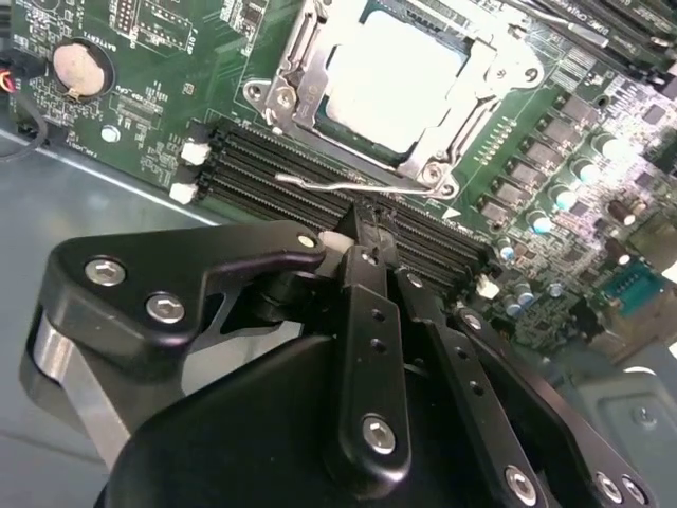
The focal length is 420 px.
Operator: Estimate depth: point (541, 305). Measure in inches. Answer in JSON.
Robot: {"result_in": 8.9}
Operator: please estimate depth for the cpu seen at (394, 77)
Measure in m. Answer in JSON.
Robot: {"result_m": 0.158}
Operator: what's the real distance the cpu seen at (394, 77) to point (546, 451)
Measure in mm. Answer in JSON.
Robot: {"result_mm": 131}
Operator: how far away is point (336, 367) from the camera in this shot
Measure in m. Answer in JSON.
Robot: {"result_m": 0.076}
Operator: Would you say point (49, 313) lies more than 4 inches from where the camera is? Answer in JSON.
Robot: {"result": false}
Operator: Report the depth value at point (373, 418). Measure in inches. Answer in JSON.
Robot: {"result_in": 2.6}
